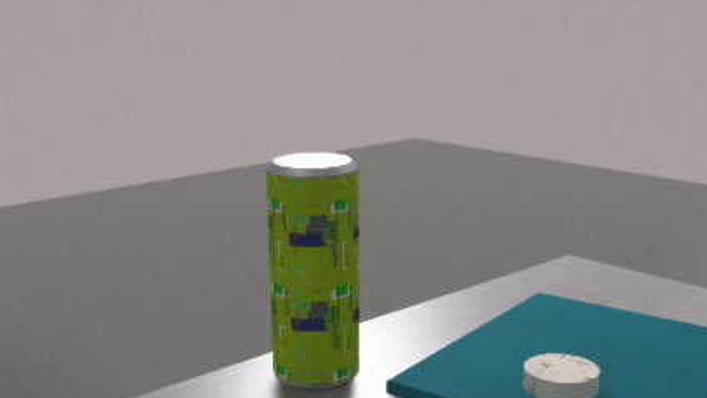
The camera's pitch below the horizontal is 13 degrees.
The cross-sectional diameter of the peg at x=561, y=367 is 0.042 m.
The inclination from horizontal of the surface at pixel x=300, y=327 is 90 degrees.
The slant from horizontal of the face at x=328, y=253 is 90 degrees.
